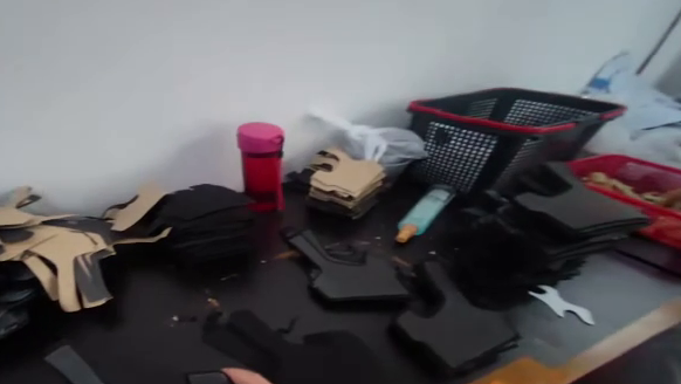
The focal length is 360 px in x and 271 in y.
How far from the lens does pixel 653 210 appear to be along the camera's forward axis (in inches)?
27.53

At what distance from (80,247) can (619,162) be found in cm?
101.2

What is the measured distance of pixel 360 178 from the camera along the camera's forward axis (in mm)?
666

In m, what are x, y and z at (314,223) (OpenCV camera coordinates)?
(-0.046, 0.077, 0.680)

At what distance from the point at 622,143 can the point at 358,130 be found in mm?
622

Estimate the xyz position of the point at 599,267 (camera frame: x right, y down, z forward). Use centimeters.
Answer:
(36.9, 15.3, 61.6)

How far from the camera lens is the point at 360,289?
18.12 inches

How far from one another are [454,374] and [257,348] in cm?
20.2

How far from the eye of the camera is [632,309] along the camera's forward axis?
1.752 feet

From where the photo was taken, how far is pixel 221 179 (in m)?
0.683

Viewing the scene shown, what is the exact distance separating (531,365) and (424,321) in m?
0.120

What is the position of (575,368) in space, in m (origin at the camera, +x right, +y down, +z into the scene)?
(0.248, 0.250, 0.414)

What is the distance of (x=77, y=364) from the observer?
0.214 meters

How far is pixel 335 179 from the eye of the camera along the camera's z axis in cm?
66.1

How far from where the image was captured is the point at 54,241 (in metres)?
0.383

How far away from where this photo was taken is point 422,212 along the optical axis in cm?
66.7
